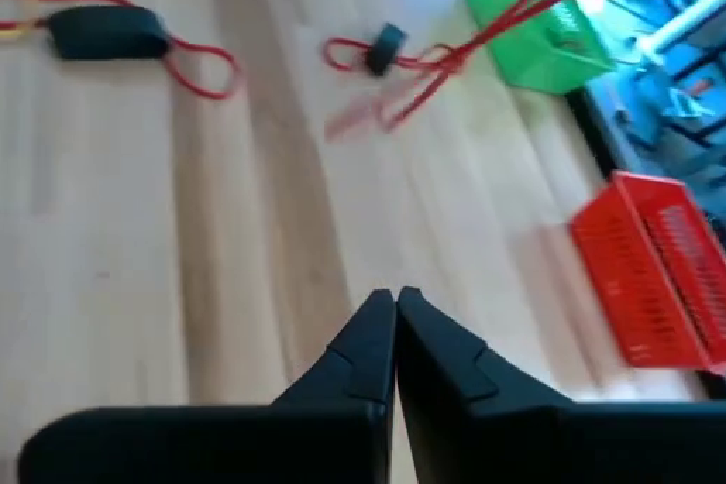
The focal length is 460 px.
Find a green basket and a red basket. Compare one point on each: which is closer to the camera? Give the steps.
Green basket: at (549, 52), depth ≈ 40.0 cm
Red basket: at (687, 322), depth ≈ 30.1 cm
Depths: 30.1 < 40.0
Closer to the camera: red basket
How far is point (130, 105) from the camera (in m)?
0.23
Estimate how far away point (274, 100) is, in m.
0.28
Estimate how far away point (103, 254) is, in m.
0.20
